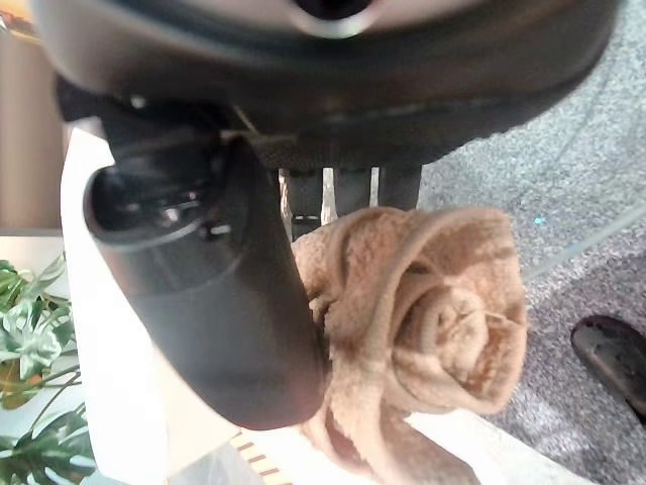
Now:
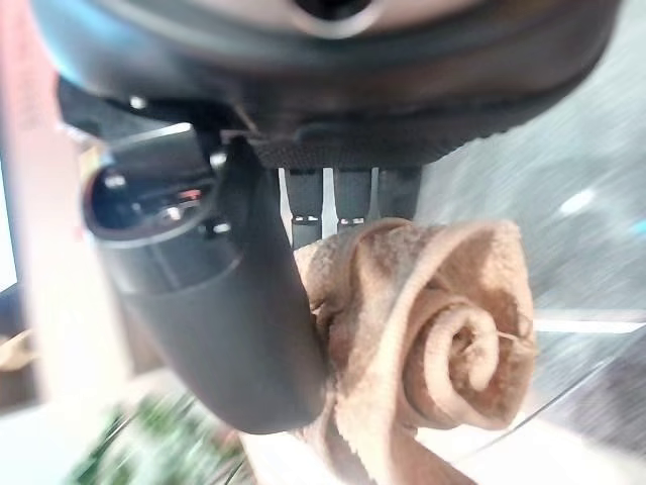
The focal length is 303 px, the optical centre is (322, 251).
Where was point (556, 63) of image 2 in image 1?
on the gripper
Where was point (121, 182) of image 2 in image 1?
moved
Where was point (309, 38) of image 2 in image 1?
on the gripper
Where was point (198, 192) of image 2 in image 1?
moved
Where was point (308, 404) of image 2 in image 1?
moved
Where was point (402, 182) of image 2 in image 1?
on the gripper
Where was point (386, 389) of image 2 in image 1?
moved
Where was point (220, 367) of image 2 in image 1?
moved
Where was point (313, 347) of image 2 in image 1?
moved
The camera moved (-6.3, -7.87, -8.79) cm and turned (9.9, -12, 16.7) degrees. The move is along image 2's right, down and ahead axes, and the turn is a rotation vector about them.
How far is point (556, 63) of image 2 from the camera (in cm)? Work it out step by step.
Same point in image 1: it moves with the camera, so can't triangulate
Estimated depth ~ 5.3 cm
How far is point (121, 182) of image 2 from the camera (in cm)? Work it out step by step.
Same point in image 1: it moved, so can't triangulate
Estimated depth ~ 5.6 cm
